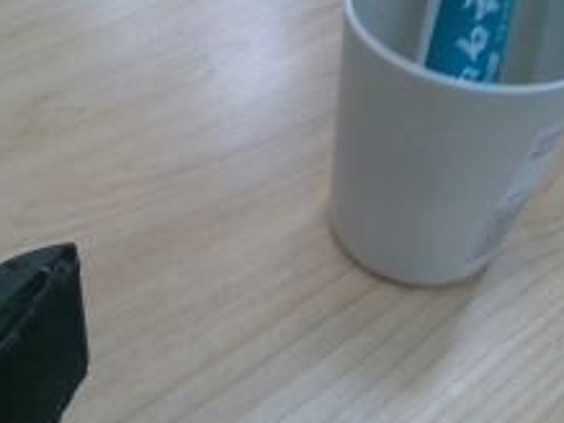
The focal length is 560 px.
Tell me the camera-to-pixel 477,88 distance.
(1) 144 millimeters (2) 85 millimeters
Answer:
(1)
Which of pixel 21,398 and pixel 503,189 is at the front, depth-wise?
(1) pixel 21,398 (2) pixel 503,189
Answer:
(1)
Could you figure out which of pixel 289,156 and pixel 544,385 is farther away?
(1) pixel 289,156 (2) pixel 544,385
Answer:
(1)
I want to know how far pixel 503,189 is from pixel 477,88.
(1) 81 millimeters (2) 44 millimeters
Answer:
(2)
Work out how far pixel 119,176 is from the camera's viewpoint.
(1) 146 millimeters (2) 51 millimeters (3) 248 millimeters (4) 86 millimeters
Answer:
(3)
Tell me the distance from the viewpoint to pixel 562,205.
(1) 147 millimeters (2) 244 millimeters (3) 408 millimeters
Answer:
(2)
